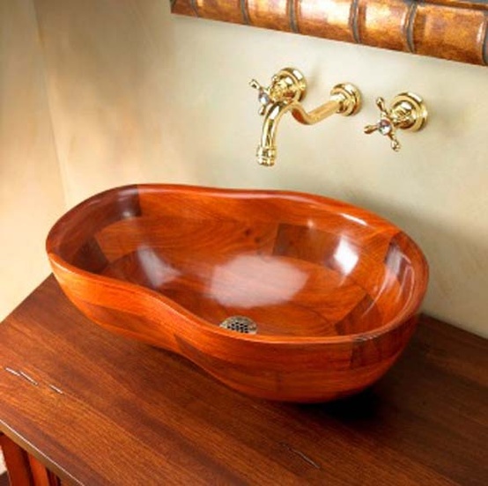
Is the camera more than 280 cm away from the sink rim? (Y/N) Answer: N.
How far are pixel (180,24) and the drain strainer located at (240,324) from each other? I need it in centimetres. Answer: The estimated distance from the drain strainer located at (240,324) to pixel (180,24) is 53 cm.
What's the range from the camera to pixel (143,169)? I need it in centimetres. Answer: Measured from the camera, pixel (143,169) is 212 cm away.
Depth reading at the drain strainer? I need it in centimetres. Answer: Seen from the camera, the drain strainer lies at a depth of 172 cm.
